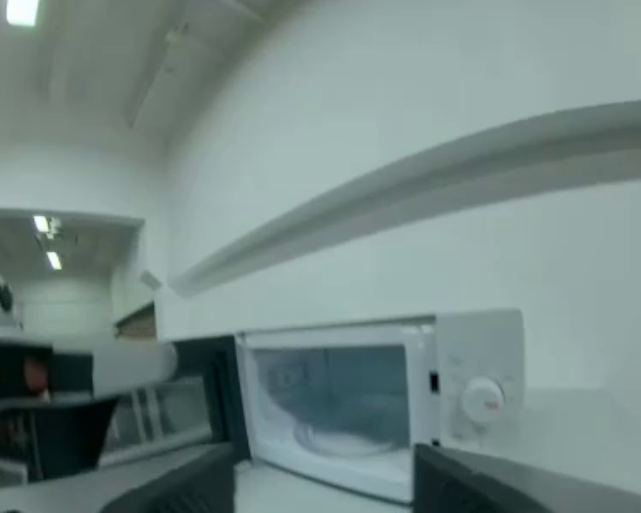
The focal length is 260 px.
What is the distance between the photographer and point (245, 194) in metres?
1.30

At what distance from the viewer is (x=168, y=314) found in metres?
2.05

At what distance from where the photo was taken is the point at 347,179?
2.901 feet

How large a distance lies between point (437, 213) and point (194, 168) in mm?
1733

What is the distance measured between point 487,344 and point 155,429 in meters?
0.43

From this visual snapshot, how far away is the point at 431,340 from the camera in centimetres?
24.1

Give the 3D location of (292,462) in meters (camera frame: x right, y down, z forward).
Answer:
(-0.046, 0.310, 0.313)

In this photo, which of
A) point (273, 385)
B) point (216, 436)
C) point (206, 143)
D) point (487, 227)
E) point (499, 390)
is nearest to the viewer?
point (499, 390)

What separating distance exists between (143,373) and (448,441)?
25.2cm

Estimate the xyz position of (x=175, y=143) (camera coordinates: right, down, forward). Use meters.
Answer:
(-1.326, -1.112, 2.275)

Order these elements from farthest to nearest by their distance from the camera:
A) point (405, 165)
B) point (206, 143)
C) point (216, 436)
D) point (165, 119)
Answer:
point (165, 119)
point (206, 143)
point (405, 165)
point (216, 436)

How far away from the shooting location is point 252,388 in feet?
1.28

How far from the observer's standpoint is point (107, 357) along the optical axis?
0.10 m

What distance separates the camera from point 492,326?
18.6cm

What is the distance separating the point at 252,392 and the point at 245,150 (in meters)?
1.29

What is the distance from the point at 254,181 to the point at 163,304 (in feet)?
4.97

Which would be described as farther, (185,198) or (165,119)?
(165,119)

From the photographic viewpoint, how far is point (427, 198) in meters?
0.83

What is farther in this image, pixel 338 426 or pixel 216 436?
pixel 338 426

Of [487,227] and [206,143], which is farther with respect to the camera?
[206,143]

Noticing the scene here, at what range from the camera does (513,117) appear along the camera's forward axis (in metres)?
0.56

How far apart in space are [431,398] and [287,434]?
0.924ft

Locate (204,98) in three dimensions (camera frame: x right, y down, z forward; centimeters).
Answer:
(-89.2, -128.8, 192.3)
